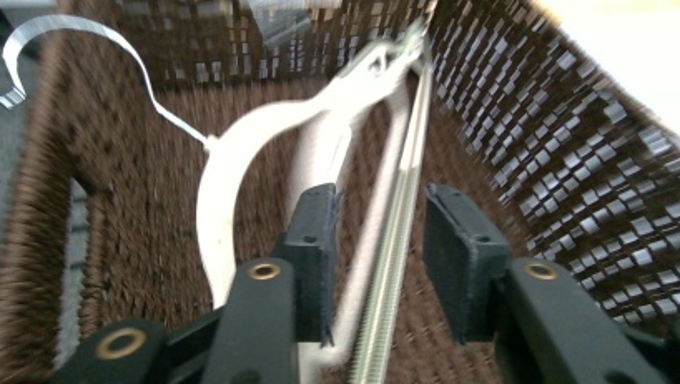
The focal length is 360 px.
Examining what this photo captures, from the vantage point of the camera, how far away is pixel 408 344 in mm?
218

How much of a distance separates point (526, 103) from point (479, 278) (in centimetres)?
21.0

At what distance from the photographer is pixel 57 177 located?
12.9 centimetres

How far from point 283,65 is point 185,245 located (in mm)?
171

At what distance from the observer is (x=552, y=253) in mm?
244

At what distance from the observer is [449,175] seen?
0.951 feet

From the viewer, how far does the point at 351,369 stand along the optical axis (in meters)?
0.212

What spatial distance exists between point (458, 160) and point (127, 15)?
26.5cm

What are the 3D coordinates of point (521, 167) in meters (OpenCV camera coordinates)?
(0.131, -0.018, 0.259)

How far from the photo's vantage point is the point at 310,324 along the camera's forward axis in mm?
79

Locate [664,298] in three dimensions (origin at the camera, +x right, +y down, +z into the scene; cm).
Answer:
(16.4, 5.4, 17.9)

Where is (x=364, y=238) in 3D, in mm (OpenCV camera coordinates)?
(18, 33, 259)

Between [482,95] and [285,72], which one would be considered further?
[285,72]

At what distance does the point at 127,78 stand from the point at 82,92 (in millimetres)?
81

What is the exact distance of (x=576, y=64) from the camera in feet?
0.666

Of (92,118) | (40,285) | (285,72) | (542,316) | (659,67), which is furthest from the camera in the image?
(659,67)

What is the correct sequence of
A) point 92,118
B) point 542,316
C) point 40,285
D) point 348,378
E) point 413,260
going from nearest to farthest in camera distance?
point 542,316
point 40,285
point 92,118
point 348,378
point 413,260

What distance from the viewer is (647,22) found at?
50.2 cm

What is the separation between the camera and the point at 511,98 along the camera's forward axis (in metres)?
0.256

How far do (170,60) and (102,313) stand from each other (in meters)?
0.201

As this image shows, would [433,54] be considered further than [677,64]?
No

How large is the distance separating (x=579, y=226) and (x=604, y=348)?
0.204 metres

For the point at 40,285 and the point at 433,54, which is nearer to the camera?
the point at 40,285
